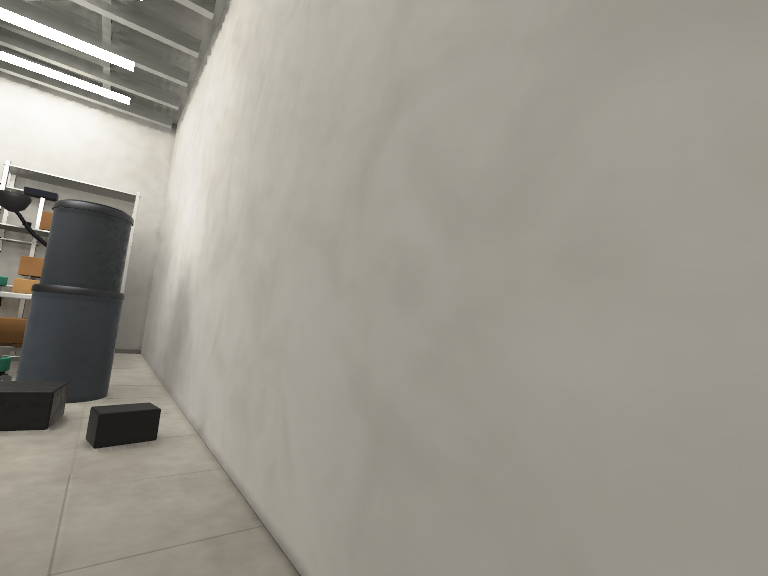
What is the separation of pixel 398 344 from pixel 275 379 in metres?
0.779

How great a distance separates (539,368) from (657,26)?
1.742 feet

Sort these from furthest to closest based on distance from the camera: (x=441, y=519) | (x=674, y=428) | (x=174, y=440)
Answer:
(x=174, y=440) → (x=441, y=519) → (x=674, y=428)

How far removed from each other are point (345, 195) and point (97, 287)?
2754mm

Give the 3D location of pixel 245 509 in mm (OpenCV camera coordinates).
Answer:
(-546, 873, 1492)

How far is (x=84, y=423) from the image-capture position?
2.373 meters

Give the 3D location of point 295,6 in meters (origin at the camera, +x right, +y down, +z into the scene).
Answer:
(-0.461, -1.467, 1.973)

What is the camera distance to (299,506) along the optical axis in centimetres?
119.9

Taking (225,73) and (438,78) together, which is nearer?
(438,78)

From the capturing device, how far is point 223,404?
2.025m

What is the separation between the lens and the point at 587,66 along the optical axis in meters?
0.622

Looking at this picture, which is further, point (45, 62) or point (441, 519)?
point (45, 62)

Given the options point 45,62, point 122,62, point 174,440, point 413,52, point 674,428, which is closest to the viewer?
point 674,428

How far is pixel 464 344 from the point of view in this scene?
0.750 metres

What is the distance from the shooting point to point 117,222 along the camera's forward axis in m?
3.087

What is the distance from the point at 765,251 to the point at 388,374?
0.702 meters

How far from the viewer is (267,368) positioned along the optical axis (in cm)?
158.4

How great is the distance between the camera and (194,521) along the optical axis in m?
1.373

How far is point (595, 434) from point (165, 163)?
761.4cm

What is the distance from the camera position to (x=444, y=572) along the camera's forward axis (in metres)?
0.713

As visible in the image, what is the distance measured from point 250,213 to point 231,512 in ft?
4.754

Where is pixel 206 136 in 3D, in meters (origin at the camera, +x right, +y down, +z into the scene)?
(-1.775, -1.515, 3.785)

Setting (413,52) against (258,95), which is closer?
(413,52)
